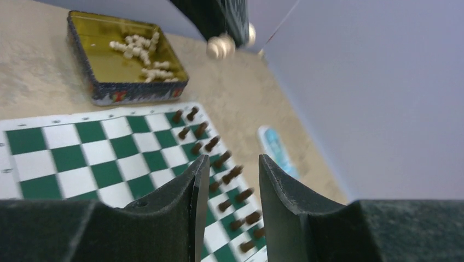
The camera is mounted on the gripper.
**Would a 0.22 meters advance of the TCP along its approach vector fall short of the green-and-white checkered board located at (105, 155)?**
No

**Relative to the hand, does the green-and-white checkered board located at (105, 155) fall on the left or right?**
I'd say left.

